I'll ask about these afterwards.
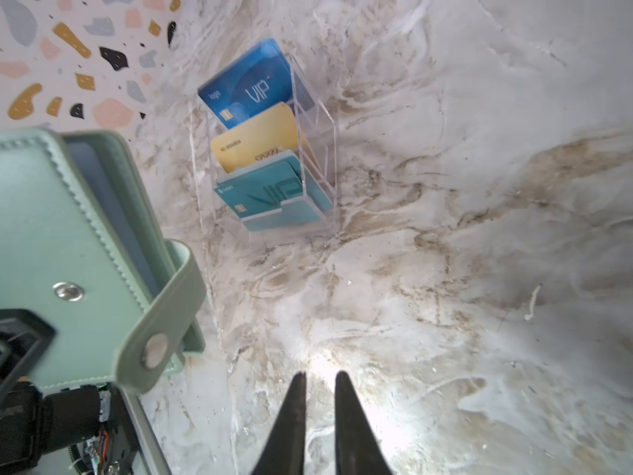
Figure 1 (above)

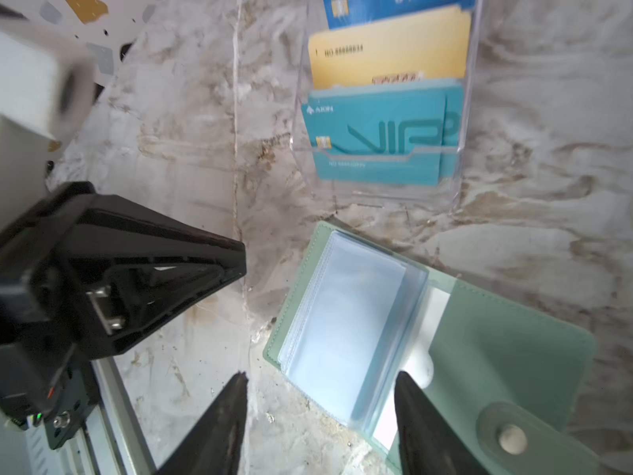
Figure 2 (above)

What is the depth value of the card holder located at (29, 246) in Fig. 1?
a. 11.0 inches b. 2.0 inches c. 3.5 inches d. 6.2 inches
c.
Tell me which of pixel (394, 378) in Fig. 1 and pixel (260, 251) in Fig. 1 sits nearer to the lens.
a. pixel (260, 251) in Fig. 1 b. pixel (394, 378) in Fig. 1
b.
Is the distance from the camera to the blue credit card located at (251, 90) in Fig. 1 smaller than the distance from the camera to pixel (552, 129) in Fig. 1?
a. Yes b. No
b.
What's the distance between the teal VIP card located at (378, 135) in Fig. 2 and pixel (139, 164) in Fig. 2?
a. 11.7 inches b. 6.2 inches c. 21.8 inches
a.
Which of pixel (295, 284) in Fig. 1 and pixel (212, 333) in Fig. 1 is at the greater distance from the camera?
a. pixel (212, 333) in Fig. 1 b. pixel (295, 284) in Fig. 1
a.
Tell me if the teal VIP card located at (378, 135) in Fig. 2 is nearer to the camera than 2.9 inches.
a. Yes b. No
b.
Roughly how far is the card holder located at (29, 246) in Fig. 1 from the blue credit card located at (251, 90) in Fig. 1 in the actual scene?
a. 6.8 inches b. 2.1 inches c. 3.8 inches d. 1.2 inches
a.
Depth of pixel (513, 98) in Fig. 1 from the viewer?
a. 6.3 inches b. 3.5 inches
a.
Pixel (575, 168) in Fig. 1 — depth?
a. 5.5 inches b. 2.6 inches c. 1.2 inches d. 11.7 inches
a.
